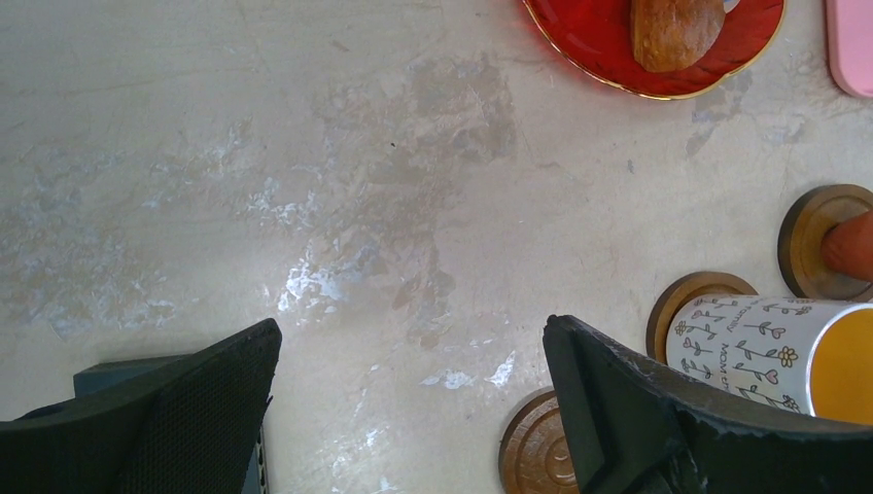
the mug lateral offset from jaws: Right: 0.202 m
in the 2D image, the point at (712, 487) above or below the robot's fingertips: Below
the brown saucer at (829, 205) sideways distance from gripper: Right: 0.337 m
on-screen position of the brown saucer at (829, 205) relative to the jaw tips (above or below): Above
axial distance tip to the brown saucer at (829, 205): 0.199 m
